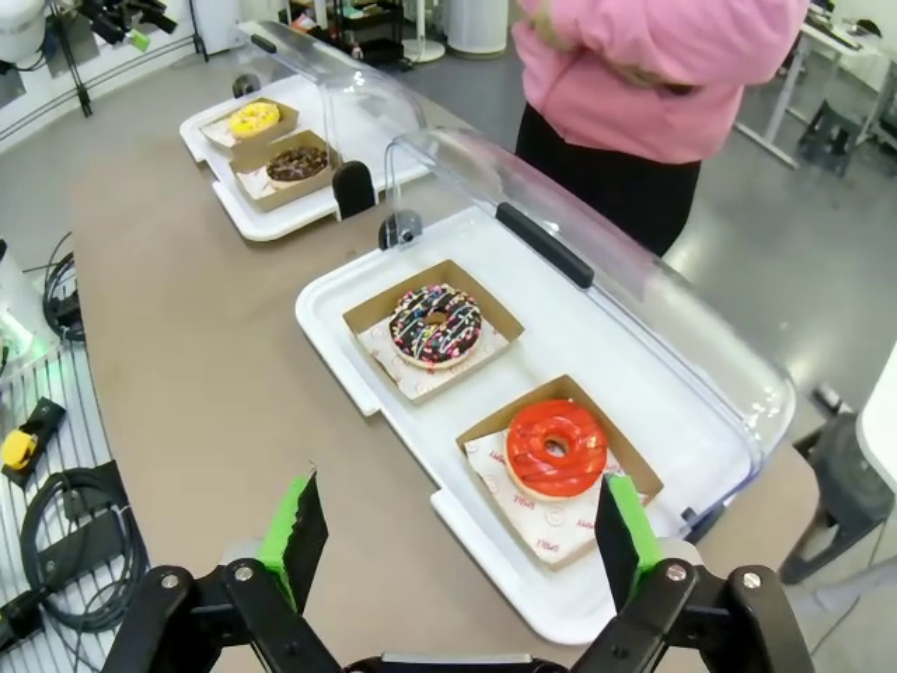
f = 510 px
Query: I'd like to know the width of the sprinkled donut at (437, 318). Use a full sentence.
Result: To fit around the sprinkled donut at (437, 318), the fingers should spread 8.8 cm.
Query: Please tell me the depth of the brown cardboard box at (250, 160) as seen from the camera. Use a full sentence.
Result: The distance from the camera to the brown cardboard box at (250, 160) is 70.7 cm.
Query: Find the distance between the sprinkled donut at (437, 318) and the camera. Use a full sentence.
Result: The sprinkled donut at (437, 318) sits 52.3 cm from the camera.
